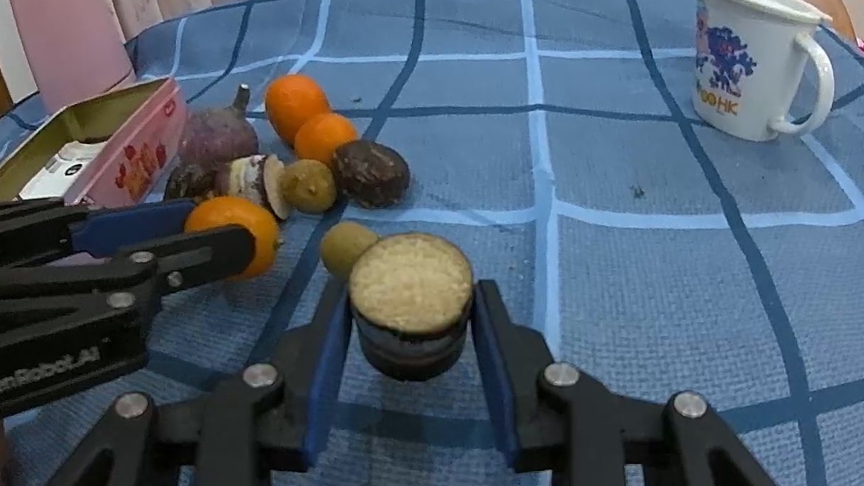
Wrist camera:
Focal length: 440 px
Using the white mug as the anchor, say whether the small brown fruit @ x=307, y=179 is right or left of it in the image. Left
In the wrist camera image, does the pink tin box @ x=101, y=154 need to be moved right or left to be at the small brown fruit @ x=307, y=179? Right
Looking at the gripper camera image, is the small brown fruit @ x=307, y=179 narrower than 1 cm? No
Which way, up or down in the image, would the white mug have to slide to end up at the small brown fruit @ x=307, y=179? Down
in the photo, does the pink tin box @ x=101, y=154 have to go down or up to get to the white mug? Up
